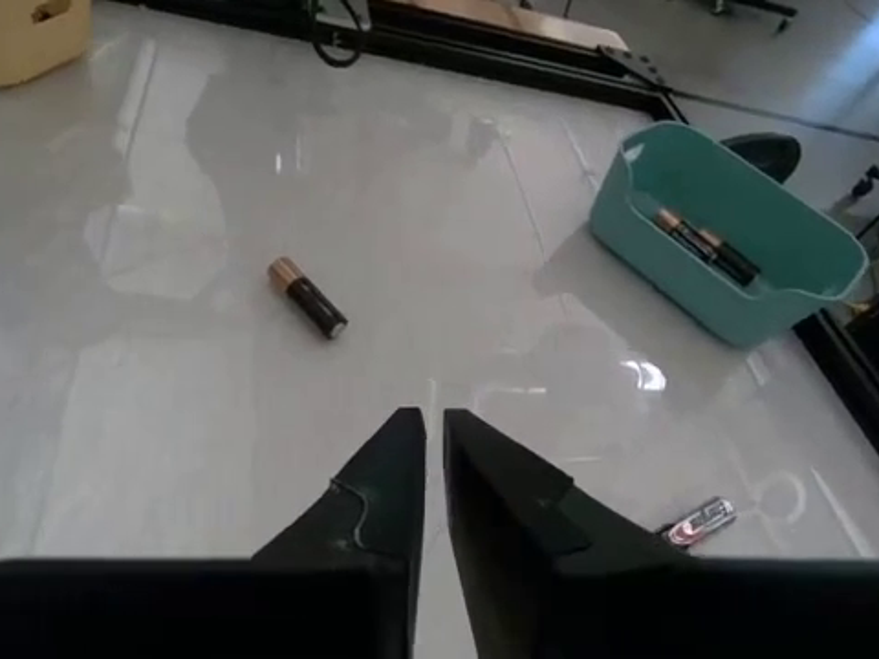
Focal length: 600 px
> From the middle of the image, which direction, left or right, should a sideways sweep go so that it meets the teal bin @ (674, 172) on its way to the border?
right
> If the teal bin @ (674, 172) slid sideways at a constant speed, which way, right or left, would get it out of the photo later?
left
